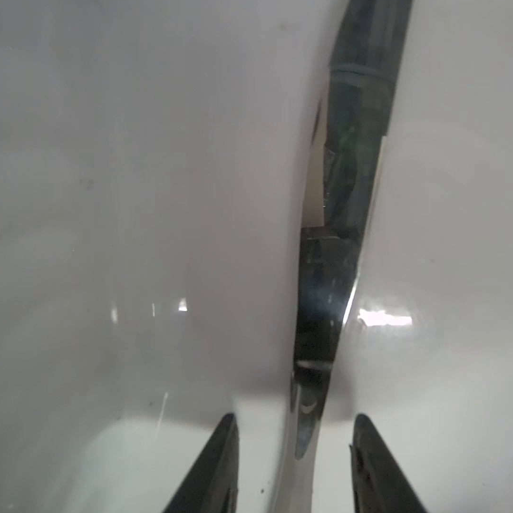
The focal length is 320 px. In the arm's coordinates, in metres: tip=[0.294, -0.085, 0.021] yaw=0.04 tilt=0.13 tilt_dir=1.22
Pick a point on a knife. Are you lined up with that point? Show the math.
Knife: pixel (325, 286)
Spot straight below the gripper: (296, 428)
Error right in the picture ~ 0.007 m
Error up in the picture ~ 0.045 m
Picture right, in the arm's axes = (cos(yaw), sin(yaw)) = (cos(0.04), sin(0.04)) = (0.999, 0.040)
Picture up, in the arm's axes = (-sin(yaw), cos(yaw)) = (-0.040, 0.999)
Move = error right * picture right + error up * picture up = 0.007 * (0.999, 0.040) + 0.045 * (-0.040, 0.999) = (0.005, 0.045) m
Goal = tip + move = (0.294, -0.085) + (0.005, 0.045) = (0.299, -0.040) m
Length of the move = sqrt(0.005**2 + 0.045**2) = 0.045 m
Lined up (within 0.02 m)? 0.045 >= 0.02, so no
